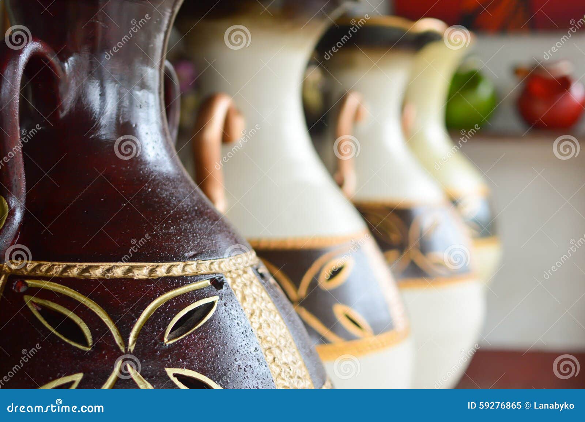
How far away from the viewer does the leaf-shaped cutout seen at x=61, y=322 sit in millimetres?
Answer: 693mm
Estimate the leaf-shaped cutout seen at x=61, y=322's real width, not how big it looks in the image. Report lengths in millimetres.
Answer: 19mm
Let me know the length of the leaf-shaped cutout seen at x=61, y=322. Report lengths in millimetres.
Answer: 56mm
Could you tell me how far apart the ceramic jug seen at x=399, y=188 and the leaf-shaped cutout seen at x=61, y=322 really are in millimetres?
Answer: 553mm
